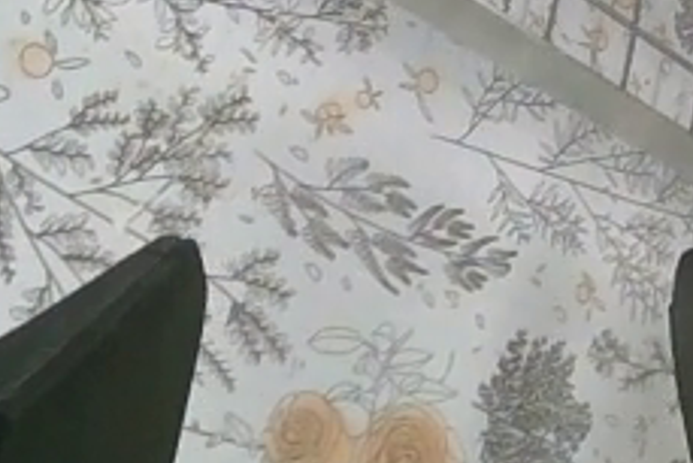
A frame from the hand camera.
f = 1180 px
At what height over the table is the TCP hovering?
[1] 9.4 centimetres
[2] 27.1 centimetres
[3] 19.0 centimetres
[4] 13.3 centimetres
[3] 19.0 centimetres
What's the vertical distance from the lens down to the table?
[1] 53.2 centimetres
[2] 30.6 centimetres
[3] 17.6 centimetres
[2] 30.6 centimetres
